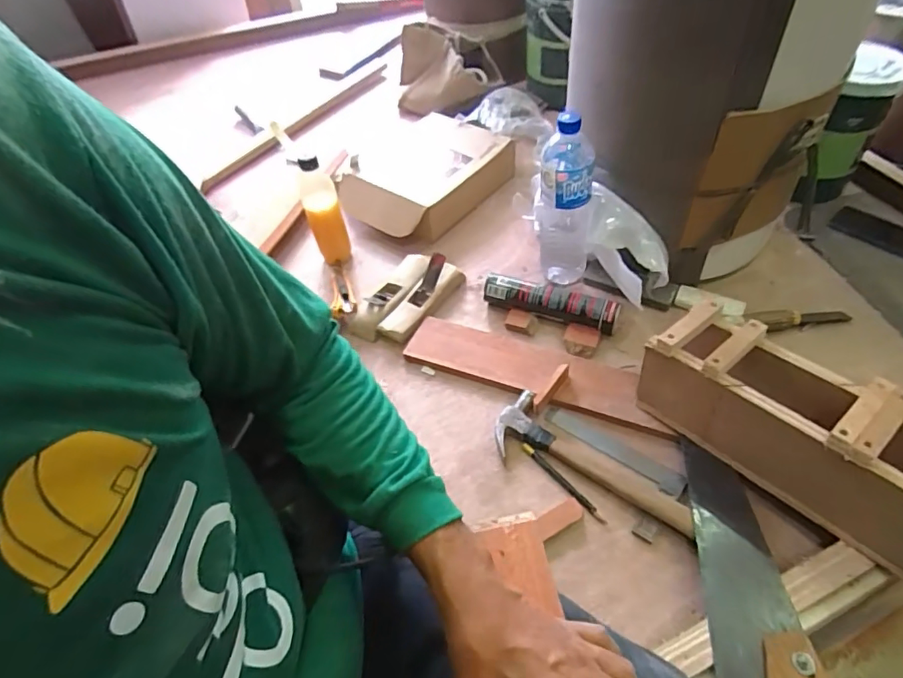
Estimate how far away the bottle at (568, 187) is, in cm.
77.0
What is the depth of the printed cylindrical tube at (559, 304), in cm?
81.3
